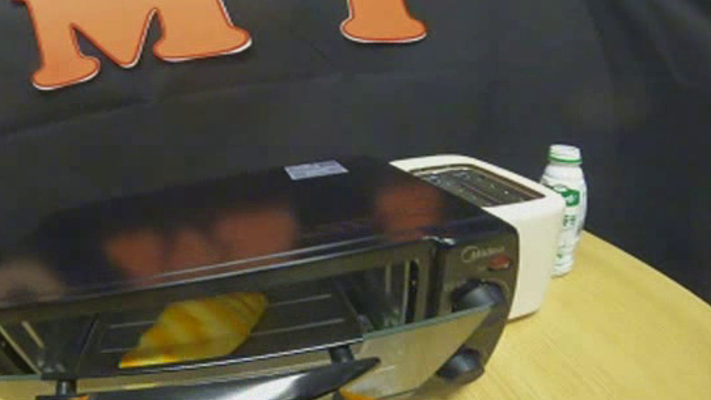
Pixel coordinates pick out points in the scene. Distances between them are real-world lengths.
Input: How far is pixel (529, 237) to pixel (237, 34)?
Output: roughly 52.2 centimeters
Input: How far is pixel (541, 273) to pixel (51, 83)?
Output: roughly 74.2 centimeters
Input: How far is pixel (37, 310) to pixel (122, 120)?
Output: roughly 50.4 centimeters
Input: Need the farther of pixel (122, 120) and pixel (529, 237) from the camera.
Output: pixel (122, 120)
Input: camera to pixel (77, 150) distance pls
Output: roughly 59.1 centimeters
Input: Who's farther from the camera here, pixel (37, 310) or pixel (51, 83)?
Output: pixel (51, 83)
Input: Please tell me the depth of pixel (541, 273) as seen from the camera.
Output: roughly 41.7 centimeters
